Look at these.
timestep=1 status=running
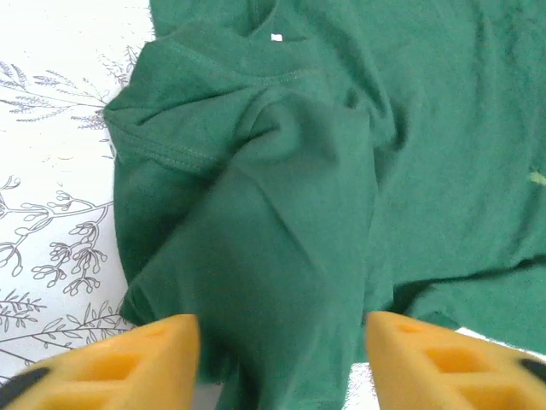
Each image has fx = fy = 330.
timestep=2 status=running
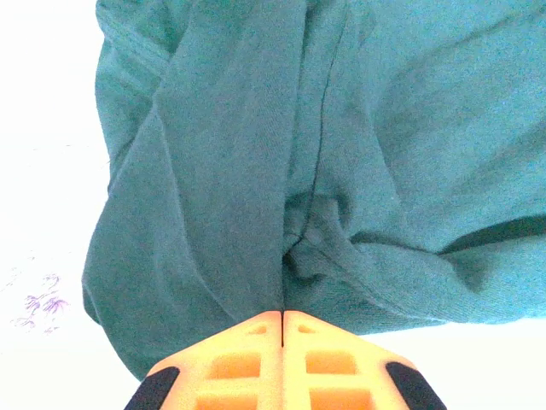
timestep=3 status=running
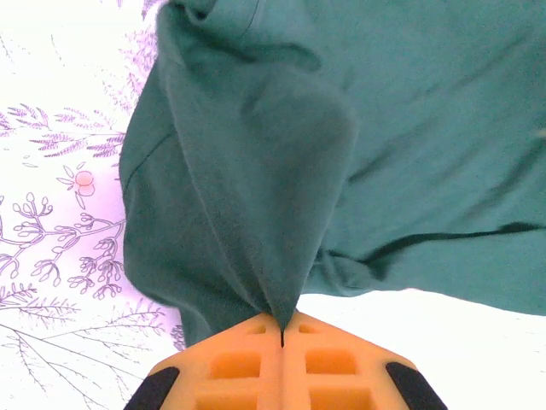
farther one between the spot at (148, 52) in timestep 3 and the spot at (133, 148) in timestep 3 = The spot at (148, 52) in timestep 3.
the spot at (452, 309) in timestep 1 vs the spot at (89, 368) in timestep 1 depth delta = 178 mm.
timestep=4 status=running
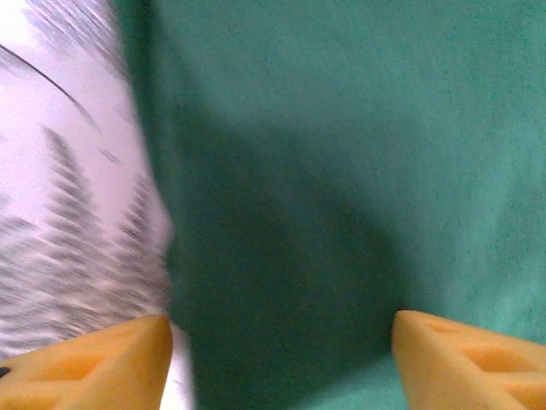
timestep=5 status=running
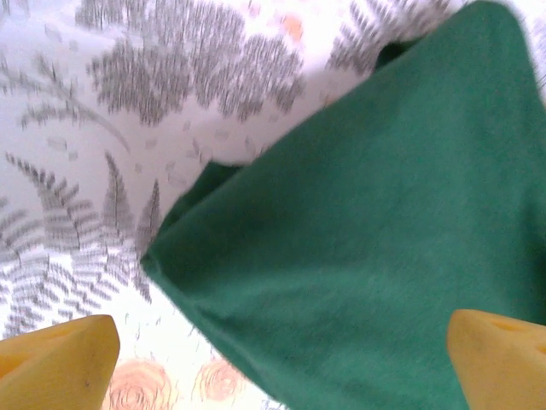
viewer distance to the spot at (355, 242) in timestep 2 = 156 mm.
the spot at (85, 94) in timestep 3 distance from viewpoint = 229 mm.
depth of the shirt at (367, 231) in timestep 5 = 171 mm.
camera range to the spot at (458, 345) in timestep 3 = 251 mm.
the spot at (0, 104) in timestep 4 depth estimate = 92 mm.
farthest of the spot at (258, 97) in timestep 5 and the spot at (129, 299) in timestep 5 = The spot at (258, 97) in timestep 5.
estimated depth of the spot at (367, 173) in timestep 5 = 171 mm.
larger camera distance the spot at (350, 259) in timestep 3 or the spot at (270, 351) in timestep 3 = The spot at (350, 259) in timestep 3.
